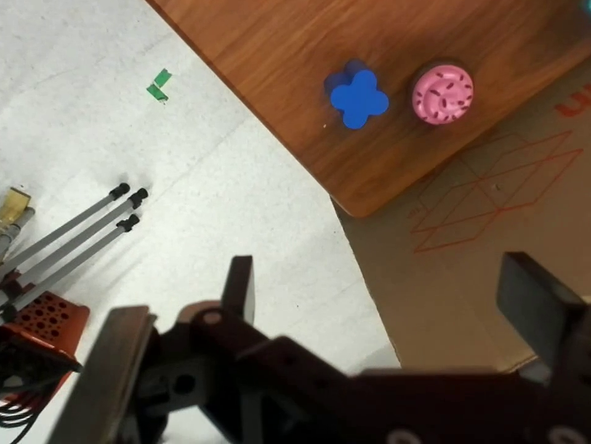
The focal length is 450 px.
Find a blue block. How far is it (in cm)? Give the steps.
Position in the image: (361, 102)
Endpoints: (334, 108), (376, 80)
Size in pixels = sqrt((376 - 334)^2 + (108 - 80)^2) = 50 px
Physical size: about 3.5 cm
Distance = focal length * physical size / size in pixels = 450 * 3.5 / 50 = 31.5 cm
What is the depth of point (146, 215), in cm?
122.3
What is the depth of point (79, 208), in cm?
120.5
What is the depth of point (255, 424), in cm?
9.9
